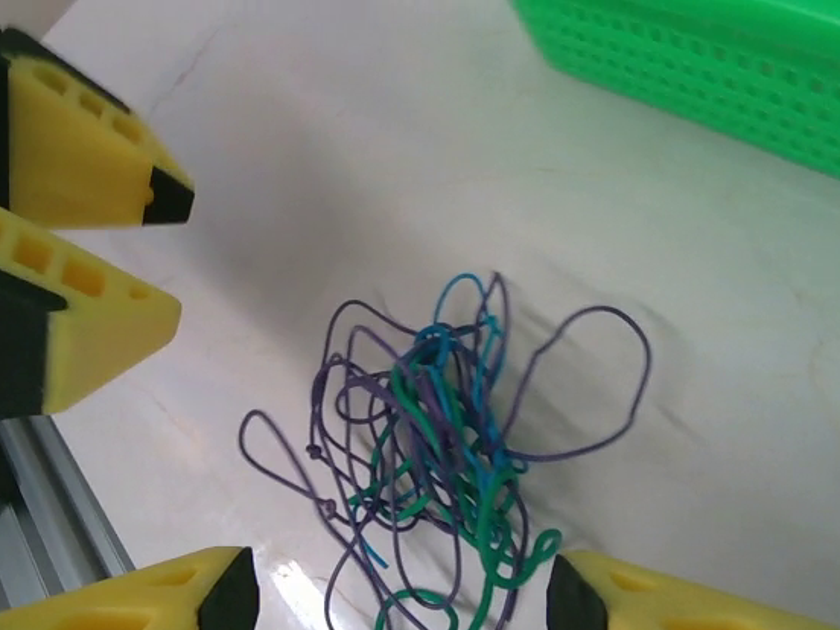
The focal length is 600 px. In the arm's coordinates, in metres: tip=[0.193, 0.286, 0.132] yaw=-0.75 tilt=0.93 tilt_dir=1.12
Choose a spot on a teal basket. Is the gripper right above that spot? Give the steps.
Teal basket: at (778, 73)
Where the gripper would land: (536, 598)
Offset right in the image ≈ 0.094 m
Offset up in the image ≈ 0.147 m
Image right, in the arm's axes = (cos(yaw), sin(yaw)) = (cos(-0.75), sin(-0.75)) = (0.732, -0.682)
Image up, in the arm's axes = (-sin(yaw), cos(yaw)) = (0.682, 0.732)
Move = offset right × image right + offset up × image up = 0.094 × (0.732, -0.682) + 0.147 × (0.682, 0.732) = (0.169, 0.043) m
Target = tip + move = (0.193, 0.286) + (0.169, 0.043) = (0.362, 0.329) m
Distance to move = √(0.169² + 0.043²) = 0.174 m
Lined up (within 0.02 m)? 0.174 ≥ 0.02, so no
